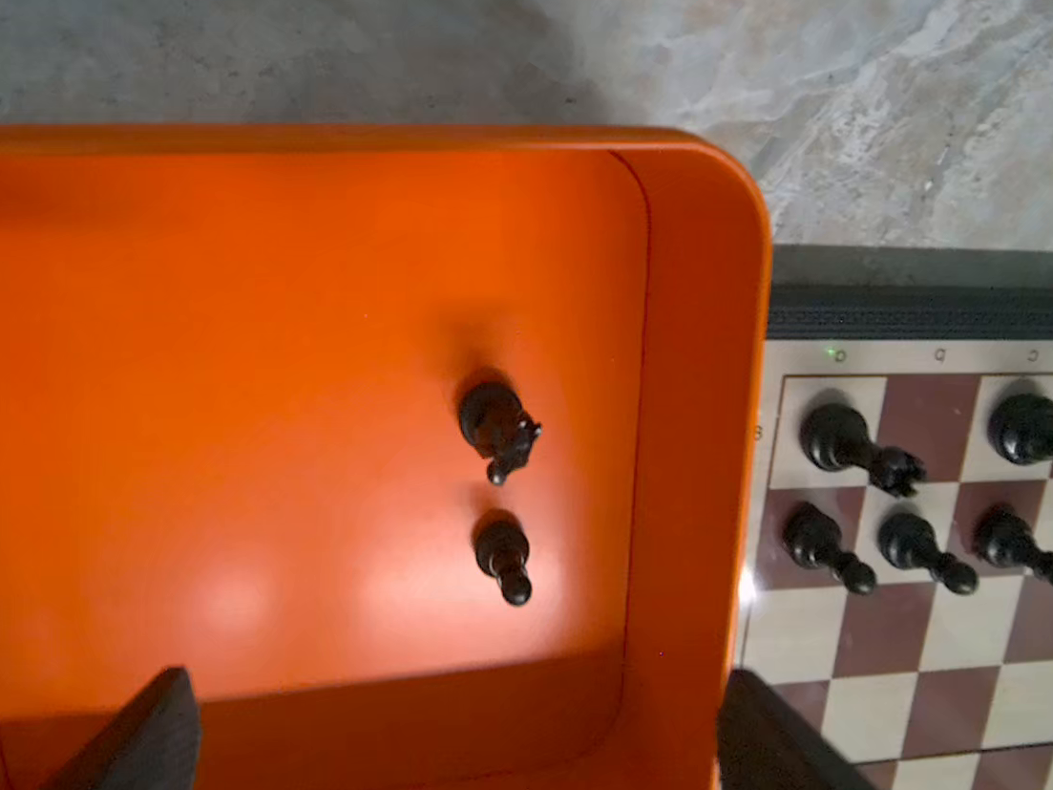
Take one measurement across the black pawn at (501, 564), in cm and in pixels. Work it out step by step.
Physical span: about 2.5 cm
Edges: (499, 509), (503, 598)
Apparent span = sqrt((503 - 499)^2 + (598 - 509)^2) = 89 px
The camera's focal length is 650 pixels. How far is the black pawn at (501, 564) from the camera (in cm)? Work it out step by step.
Distance from the camera = focal length * physical span / apparent span = 650 * 2.5 / 89 = 18.3 cm
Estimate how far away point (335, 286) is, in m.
0.166
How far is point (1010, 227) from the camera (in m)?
0.194
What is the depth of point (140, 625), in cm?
17.9
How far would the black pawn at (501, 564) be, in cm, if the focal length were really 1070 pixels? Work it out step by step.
Distance from the camera = focal length * physical span / apparent span = 1070 * 2.5 / 89 = 30.1 cm
